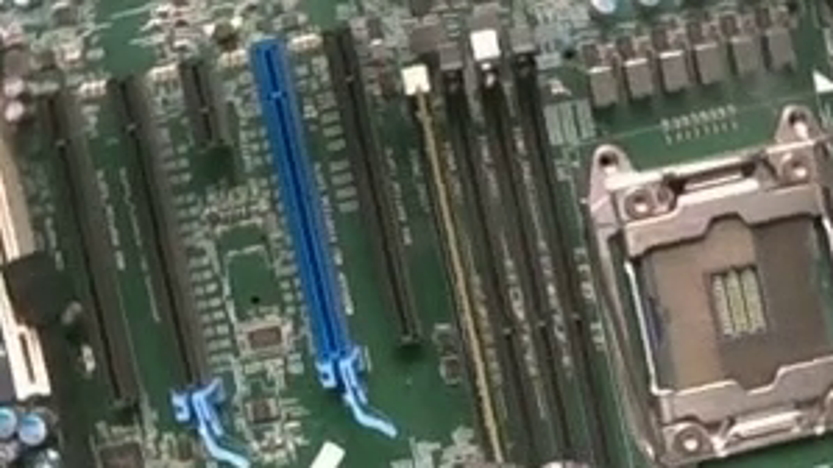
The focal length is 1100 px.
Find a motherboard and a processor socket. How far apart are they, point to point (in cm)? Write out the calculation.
Motherboard: at (589, 151), depth ~ 31.7 cm
Processor socket: at (731, 271), depth ~ 31.6 cm
Difference across the image ~ 5.4 cm
Depth difference = 31.7 - 31.6 = 0.1 cm
Total distance = sqrt(difference across the image**2 + depth difference**2) = sqrt(5.4**2 + 0.1**2) = 5.4 cm
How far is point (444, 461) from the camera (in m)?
0.316
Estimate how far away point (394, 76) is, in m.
0.313
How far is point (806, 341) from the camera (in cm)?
31.7
